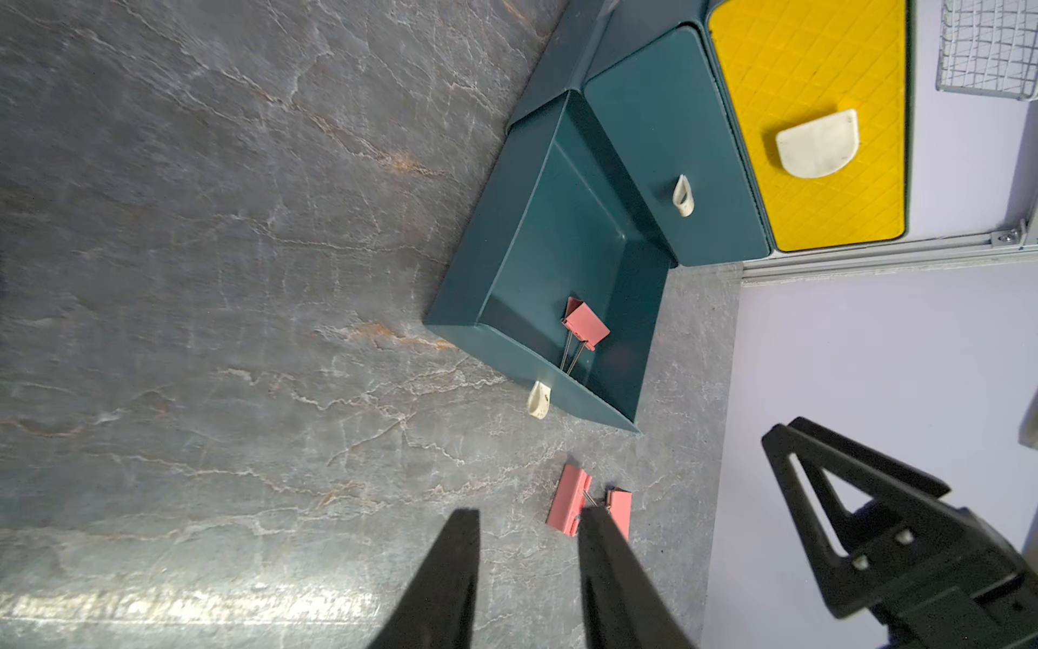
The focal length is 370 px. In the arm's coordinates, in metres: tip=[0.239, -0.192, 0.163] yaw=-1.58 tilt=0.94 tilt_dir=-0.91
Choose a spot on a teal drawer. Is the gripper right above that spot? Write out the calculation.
Teal drawer: pixel (654, 100)
Going straight down, the gripper lands at: (322, 432)
Offset right in the picture ≈ 0.140 m
Offset up in the picture ≈ 0.182 m
Picture right, in the arm's axes = (cos(yaw), sin(yaw)) = (cos(-1.58), sin(-1.58)) = (-0.009, -1.000)
Picture up, in the arm's axes = (-sin(yaw), cos(yaw)) = (1.000, -0.009)
Move = offset right × picture right + offset up × picture up = 0.140 × (-0.009, -1.000) + 0.182 × (1.000, -0.009) = (0.181, -0.142) m
New position = tip + move = (0.239, -0.192) + (0.181, -0.142) = (0.420, -0.334) m
Length of the move = √(0.181² + (-0.142)²) = 0.230 m
Lined up (within 0.02 m)? 0.230 ≥ 0.02, so no
